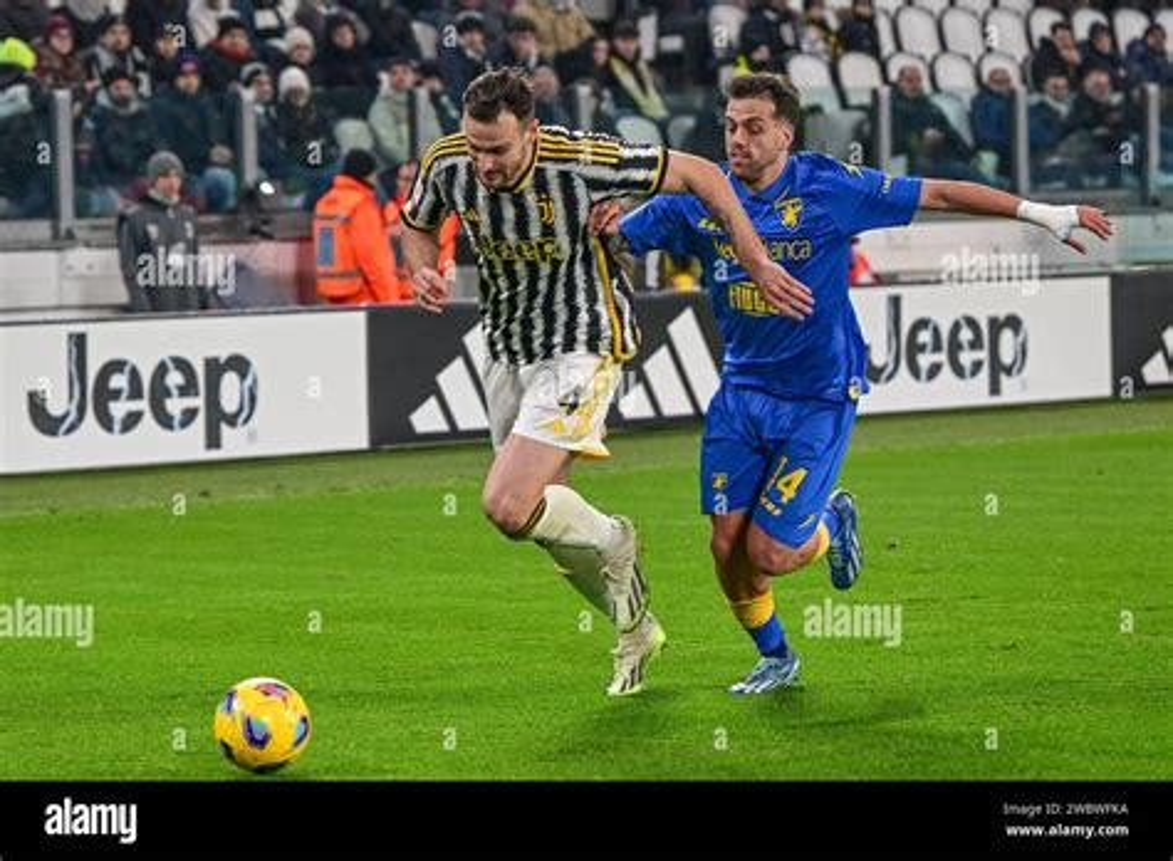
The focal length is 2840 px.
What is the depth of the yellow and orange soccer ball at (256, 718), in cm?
896.1
